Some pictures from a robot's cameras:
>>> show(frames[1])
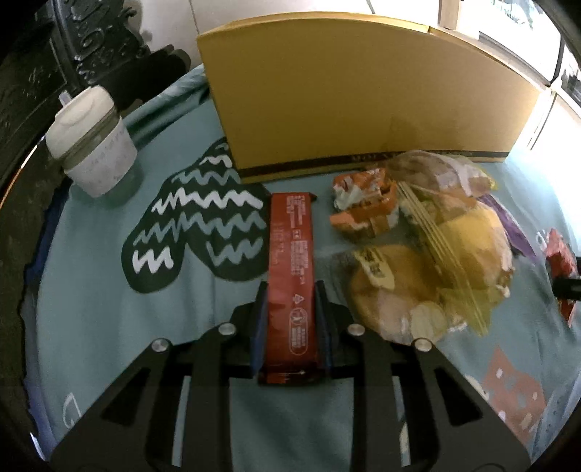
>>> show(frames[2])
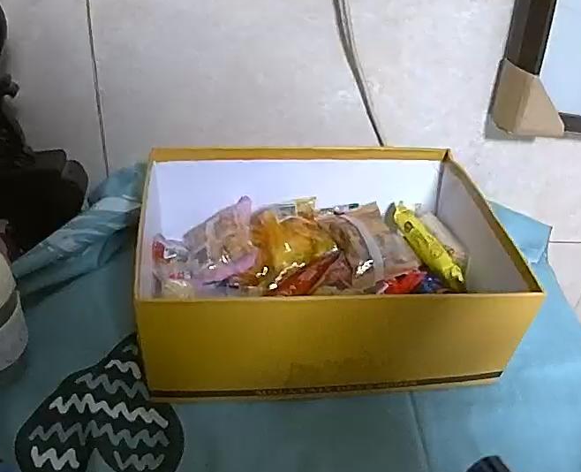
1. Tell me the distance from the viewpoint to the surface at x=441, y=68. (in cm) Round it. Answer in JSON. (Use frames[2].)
{"value_cm": 61}
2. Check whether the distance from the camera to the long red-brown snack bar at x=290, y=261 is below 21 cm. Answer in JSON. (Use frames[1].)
{"value": true}
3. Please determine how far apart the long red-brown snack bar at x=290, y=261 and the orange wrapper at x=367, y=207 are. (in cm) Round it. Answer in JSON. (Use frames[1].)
{"value_cm": 5}
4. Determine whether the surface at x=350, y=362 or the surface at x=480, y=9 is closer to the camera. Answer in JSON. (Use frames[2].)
{"value": "surface at x=350, y=362"}
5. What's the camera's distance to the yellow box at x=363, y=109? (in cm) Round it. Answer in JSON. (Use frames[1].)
{"value_cm": 13}
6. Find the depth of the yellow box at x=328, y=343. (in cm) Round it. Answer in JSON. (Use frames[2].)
{"value_cm": 41}
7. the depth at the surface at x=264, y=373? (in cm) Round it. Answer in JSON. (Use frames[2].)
{"value_cm": 42}
